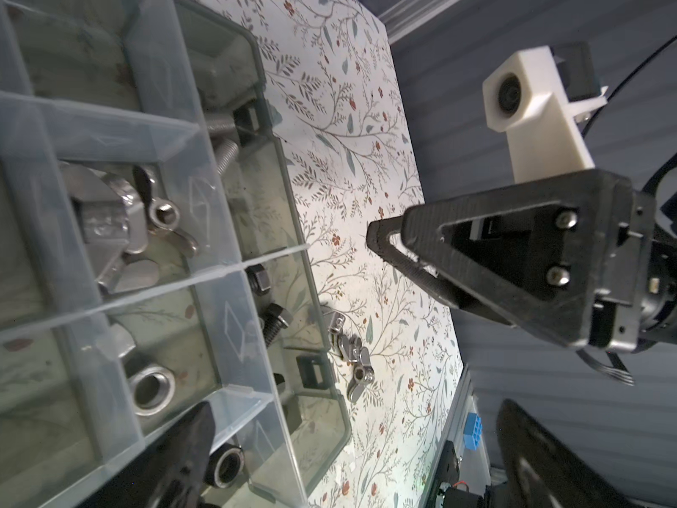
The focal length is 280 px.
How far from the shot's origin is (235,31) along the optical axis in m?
0.201

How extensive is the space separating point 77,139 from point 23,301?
0.240 feet

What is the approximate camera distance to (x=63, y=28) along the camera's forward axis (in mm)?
164

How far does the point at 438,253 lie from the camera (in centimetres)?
11.5

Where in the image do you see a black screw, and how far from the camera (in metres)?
(275, 321), 0.224 metres

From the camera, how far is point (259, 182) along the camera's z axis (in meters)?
0.231

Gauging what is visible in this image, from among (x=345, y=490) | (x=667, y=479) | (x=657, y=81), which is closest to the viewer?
(x=345, y=490)

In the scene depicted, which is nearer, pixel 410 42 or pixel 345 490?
pixel 345 490

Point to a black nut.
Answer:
(260, 280)

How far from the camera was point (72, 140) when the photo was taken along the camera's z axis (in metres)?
0.139

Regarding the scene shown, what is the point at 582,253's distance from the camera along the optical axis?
0.107 m

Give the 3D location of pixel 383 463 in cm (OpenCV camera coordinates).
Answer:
(5.6, 23.8, 34.3)

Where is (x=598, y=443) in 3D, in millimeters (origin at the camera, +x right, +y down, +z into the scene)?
(540, 368, 560)

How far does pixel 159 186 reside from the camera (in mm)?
186

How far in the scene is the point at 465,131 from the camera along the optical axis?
1.855 feet

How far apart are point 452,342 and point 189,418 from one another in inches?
24.25

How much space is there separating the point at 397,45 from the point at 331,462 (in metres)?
0.696

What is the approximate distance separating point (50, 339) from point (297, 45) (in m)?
0.329
